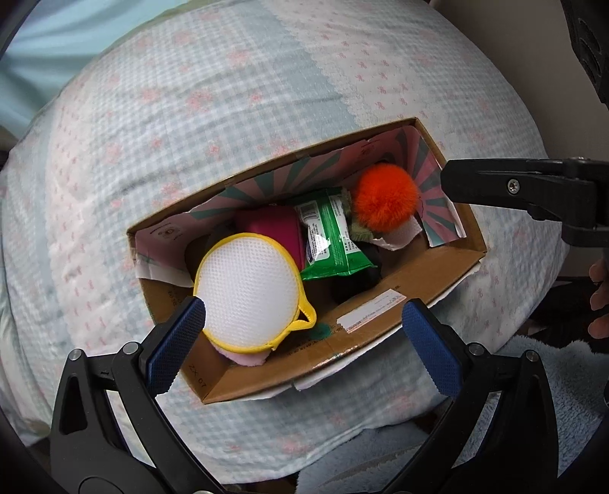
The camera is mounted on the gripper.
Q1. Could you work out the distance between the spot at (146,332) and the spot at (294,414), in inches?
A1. approximately 8.9 inches

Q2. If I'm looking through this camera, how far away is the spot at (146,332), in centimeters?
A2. approximately 24.4 centimeters

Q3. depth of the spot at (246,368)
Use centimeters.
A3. approximately 20.0 centimeters

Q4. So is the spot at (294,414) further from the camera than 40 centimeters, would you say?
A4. no

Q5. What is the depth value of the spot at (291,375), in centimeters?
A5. approximately 16.1 centimeters

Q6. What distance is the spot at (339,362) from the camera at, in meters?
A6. approximately 0.169 meters

